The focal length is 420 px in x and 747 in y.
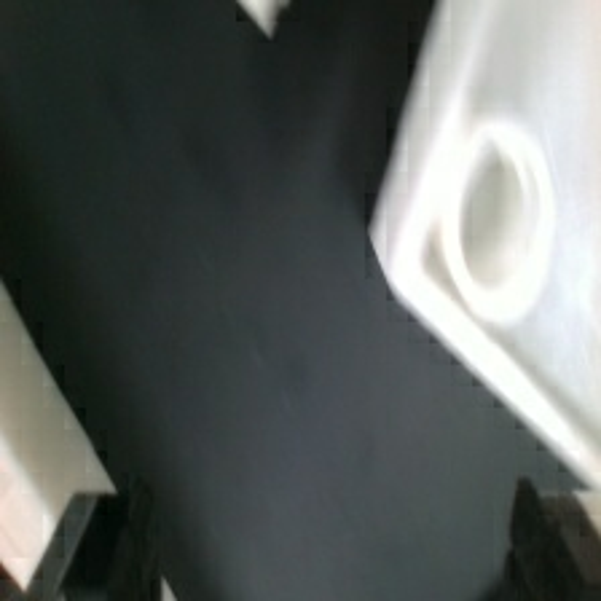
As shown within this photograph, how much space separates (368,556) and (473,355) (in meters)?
0.064

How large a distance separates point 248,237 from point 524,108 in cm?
10.3

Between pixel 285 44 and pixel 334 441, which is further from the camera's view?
pixel 334 441

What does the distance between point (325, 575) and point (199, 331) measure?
7.9cm

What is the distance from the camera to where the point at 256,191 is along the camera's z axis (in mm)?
154

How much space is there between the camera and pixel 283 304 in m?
0.161

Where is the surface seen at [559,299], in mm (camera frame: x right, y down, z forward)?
(98, 1, 164)

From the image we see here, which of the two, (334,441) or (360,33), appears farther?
(334,441)

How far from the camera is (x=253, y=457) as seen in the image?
0.557ft

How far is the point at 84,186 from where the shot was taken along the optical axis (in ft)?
0.501

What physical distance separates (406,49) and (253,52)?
5.3 cm

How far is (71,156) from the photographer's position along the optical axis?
0.151m

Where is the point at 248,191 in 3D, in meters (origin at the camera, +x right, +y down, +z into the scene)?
(-0.021, -0.021, 0.154)

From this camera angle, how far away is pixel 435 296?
162 mm

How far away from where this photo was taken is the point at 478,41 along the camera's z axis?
0.148 metres

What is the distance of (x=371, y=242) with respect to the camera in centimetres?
15.8

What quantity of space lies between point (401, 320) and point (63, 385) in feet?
0.430

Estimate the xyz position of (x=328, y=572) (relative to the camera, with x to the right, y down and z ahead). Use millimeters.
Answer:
(10, 66, 180)

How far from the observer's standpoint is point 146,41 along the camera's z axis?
0.146 metres

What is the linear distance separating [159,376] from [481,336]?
12.5cm
